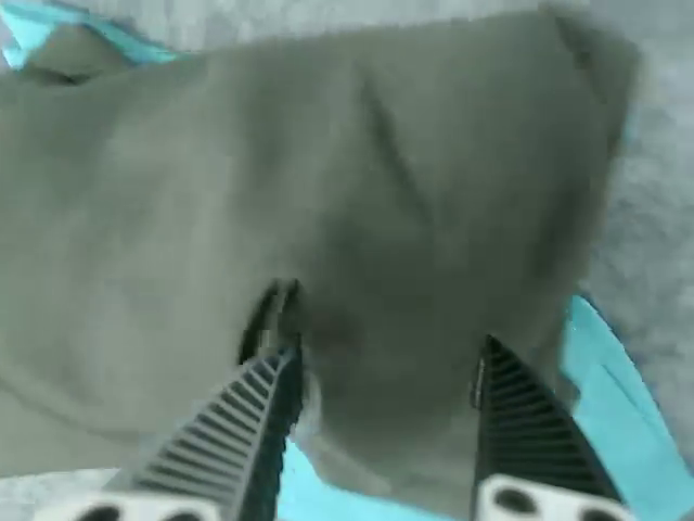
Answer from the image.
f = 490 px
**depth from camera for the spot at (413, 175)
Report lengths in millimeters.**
148 mm

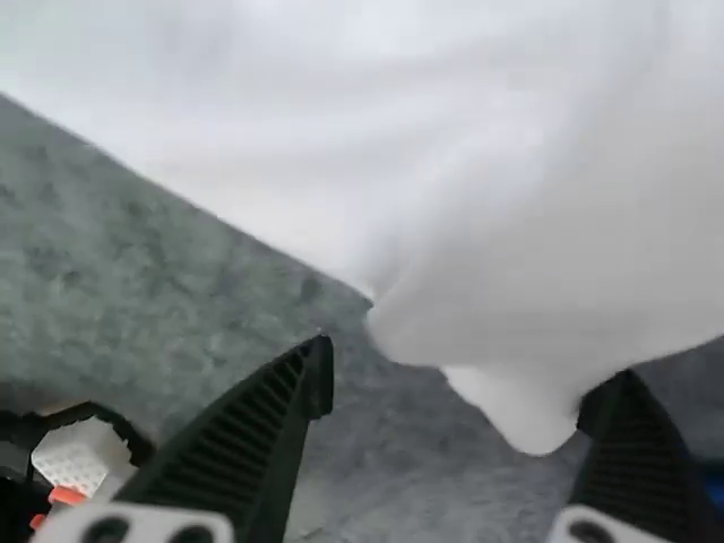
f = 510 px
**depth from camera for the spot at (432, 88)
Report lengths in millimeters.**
104 mm

